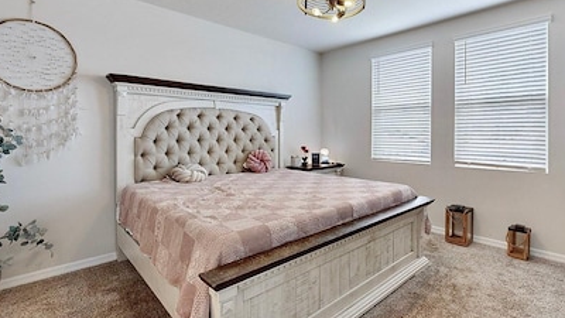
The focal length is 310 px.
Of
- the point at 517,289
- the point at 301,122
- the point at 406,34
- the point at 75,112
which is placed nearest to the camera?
the point at 517,289

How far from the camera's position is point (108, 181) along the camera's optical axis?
3174 mm

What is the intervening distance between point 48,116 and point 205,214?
1.89m

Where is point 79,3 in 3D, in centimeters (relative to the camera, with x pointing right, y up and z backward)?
(-177, 140, -290)

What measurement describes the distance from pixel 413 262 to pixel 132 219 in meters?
2.31

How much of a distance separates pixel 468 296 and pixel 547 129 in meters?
1.78

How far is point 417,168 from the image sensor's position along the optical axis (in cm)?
370

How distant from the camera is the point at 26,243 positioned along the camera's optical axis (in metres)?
2.75

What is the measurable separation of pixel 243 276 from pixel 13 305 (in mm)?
2012

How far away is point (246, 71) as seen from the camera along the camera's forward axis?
13.1 feet

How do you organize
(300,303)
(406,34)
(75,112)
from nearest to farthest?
(300,303)
(75,112)
(406,34)

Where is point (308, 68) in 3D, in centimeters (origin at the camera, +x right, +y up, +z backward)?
(44, 142, -468)

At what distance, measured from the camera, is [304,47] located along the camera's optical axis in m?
4.55

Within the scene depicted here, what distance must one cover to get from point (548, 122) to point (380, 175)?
1.99 metres

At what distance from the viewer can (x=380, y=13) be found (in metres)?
3.13

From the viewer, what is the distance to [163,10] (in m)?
3.31

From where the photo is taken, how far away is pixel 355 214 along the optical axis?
83.0 inches

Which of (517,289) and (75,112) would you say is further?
(75,112)

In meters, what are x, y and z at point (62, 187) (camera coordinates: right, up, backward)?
(-1.85, -0.22, -2.96)

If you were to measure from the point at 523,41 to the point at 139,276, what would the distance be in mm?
4166

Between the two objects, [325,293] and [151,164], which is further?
[151,164]

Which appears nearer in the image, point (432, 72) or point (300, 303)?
point (300, 303)

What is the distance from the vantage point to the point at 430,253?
2971mm
